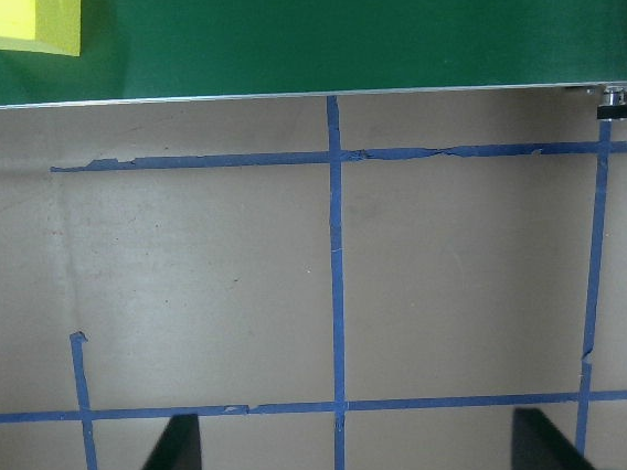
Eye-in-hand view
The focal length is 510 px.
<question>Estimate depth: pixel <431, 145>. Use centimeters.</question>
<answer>Depth: 48 cm.</answer>
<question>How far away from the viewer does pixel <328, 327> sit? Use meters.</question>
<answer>About 0.51 m.</answer>
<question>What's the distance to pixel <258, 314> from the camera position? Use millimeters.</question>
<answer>Roughly 506 mm from the viewpoint.</answer>
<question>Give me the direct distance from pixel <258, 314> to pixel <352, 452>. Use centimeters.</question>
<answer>roughly 18 cm</answer>
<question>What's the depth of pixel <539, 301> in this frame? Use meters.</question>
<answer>0.51 m, roughly.</answer>
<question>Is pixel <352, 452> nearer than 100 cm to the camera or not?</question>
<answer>Yes.</answer>
